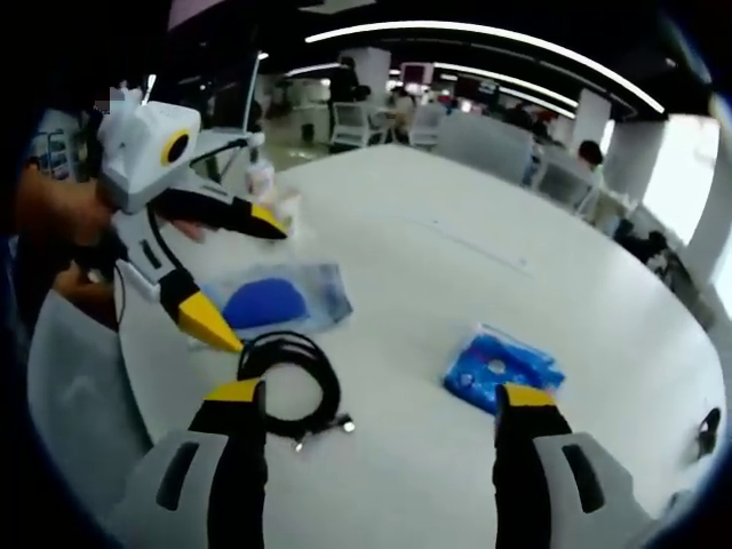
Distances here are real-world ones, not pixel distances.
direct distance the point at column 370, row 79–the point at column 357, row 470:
525 centimeters
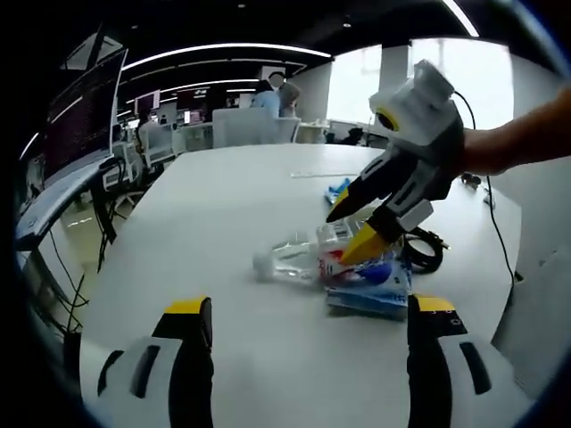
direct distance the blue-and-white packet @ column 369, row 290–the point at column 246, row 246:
18 centimeters
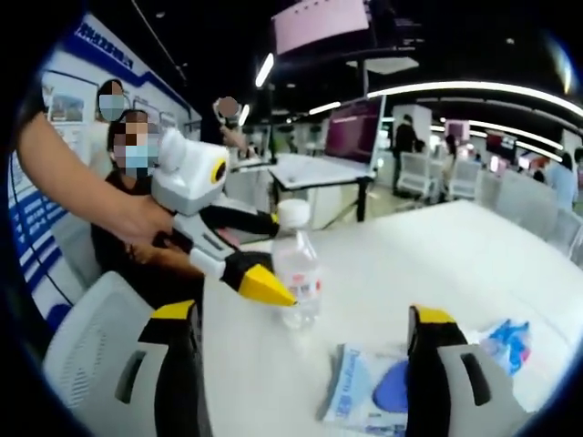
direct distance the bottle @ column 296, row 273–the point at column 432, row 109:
551 centimeters
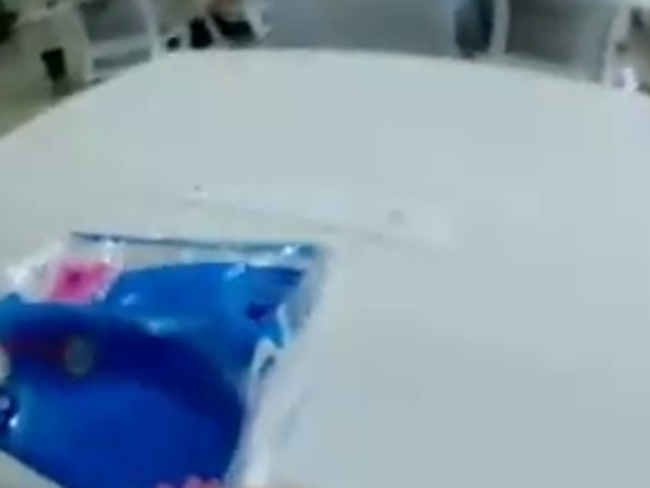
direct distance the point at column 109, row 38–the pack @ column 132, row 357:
276 centimeters
